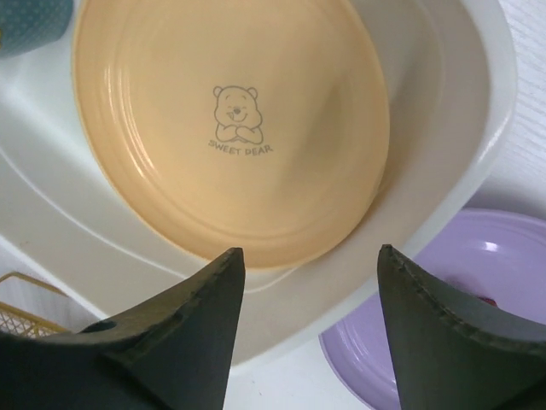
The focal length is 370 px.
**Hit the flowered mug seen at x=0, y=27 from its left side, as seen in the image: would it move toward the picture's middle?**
yes

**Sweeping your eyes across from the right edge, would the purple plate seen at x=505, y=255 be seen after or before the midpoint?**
before

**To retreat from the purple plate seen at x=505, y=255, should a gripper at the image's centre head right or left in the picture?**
left

